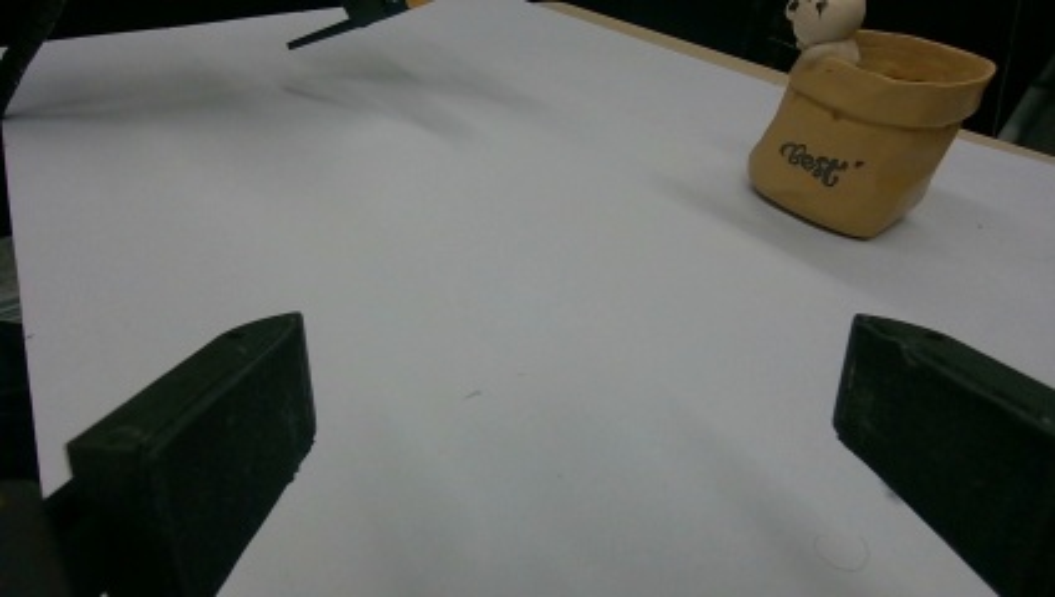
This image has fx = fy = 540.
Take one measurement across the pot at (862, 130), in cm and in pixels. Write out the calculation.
True size ≈ 10.1 cm
Edges: (804, 219), (893, 33)
Size in the image = sqrt((893 - 804)^2 + (219 - 33)^2) = 206 px
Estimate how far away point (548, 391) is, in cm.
18.9
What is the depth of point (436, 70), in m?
0.443
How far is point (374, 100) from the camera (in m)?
0.390
